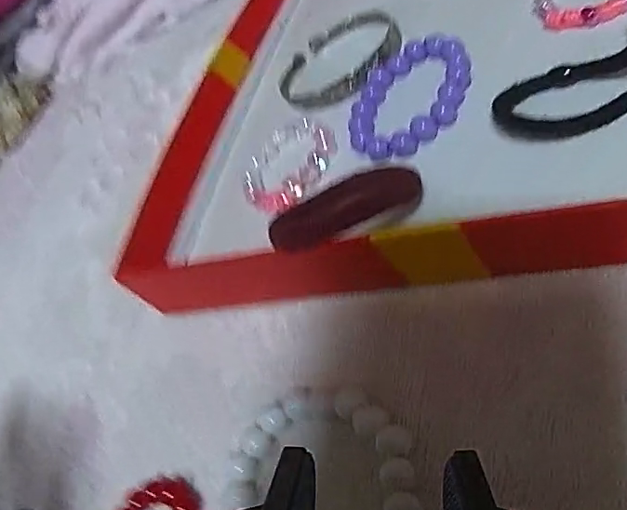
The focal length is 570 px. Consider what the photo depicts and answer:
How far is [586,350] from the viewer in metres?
0.131

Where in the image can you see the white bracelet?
[395,496]

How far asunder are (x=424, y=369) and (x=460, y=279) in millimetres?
28

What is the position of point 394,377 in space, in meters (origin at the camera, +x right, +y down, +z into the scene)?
(0.023, 0.035, 0.159)

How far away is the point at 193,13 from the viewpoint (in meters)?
0.530

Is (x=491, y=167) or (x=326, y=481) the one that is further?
(x=491, y=167)

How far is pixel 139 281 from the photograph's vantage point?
210 mm

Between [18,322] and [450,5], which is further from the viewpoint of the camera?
[18,322]

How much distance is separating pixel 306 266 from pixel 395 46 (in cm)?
12.4

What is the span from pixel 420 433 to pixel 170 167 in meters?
0.165

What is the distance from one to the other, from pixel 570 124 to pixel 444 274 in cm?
6.4

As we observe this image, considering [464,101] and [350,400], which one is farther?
[464,101]

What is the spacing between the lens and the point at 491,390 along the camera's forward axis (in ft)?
0.460

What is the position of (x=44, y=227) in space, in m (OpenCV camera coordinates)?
(-0.193, -0.023, 0.378)

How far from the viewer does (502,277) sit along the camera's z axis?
15.6 cm

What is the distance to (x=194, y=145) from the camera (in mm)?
264

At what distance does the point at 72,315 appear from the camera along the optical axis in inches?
11.26

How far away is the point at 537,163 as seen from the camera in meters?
0.167
